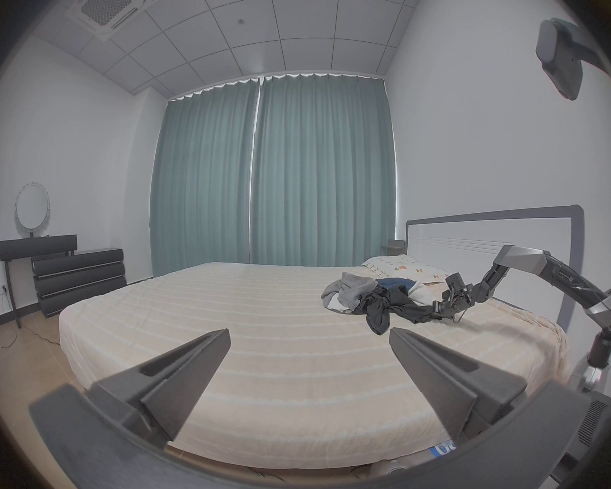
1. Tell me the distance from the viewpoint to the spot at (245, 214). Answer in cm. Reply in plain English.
Seen from the camera, the spot at (245, 214) lies at a depth of 196 centimeters.
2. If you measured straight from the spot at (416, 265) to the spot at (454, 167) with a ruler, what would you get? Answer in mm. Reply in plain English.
As the crow flies, the spot at (416, 265) to the spot at (454, 167) is 726 millimeters.
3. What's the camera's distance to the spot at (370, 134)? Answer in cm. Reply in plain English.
The distance between the lens and the spot at (370, 134) is 182 centimeters.
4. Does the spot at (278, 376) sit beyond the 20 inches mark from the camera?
nope
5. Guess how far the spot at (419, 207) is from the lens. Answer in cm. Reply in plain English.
In camera coordinates, the spot at (419, 207) has a depth of 137 centimeters.
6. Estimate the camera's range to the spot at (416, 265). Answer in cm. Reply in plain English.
Along the camera's viewing axis, the spot at (416, 265) is 106 centimeters out.
